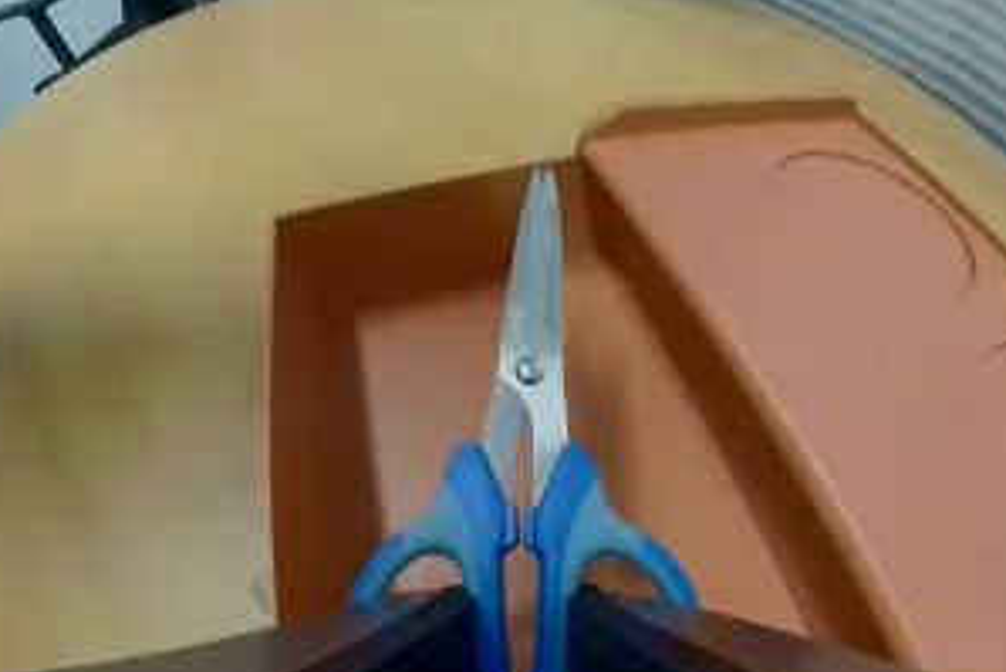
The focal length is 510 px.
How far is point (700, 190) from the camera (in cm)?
16.7
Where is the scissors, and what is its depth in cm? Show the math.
Location: (474, 521)
Opposite edges: (446, 476), (691, 582)
Apparent size = sqrt((691 - 446)^2 + (582 - 476)^2) = 267 px
Real size ≈ 5.7 cm
Depth = focal length * real size / apparent size = 510 * 5.7 / 267 = 10.9 cm
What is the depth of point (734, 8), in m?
0.528
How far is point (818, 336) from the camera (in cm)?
13.1
